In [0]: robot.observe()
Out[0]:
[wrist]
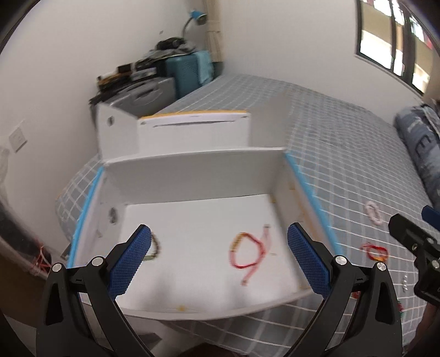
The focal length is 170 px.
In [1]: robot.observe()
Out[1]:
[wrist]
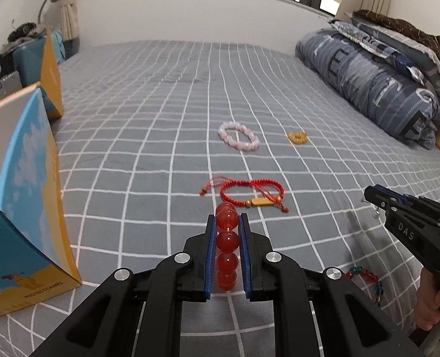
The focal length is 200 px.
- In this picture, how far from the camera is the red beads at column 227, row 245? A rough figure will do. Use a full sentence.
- From where the picture was taken, the red beads at column 227, row 245 are about 10 cm away.
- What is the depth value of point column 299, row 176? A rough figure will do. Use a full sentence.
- The distance between the lens and point column 299, row 176 is 27 cm.
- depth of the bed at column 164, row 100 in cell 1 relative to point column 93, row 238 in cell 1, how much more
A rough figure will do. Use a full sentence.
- Relative to the camera, the bed at column 164, row 100 in cell 1 is deeper than point column 93, row 238 in cell 1 by 26 cm.
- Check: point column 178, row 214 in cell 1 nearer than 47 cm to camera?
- yes
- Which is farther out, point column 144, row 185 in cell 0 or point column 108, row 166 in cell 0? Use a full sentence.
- Of point column 144, row 185 in cell 0 and point column 108, row 166 in cell 0, the camera is farther from point column 144, row 185 in cell 0.
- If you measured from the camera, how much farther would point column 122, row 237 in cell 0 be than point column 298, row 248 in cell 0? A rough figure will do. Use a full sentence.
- Seen from the camera, point column 122, row 237 in cell 0 lies further off than point column 298, row 248 in cell 0 by about 19 cm.
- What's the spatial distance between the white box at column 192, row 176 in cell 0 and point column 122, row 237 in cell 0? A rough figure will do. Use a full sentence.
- distance from the white box at column 192, row 176 in cell 0 to point column 122, row 237 in cell 0 is roughly 19 cm
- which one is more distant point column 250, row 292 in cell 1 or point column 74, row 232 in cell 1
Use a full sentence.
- Of point column 250, row 292 in cell 1 and point column 74, row 232 in cell 1, the more remote from the camera is point column 74, row 232 in cell 1.
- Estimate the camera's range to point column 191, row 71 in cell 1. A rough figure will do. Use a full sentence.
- From where the picture was taken, point column 191, row 71 in cell 1 is about 64 cm away.
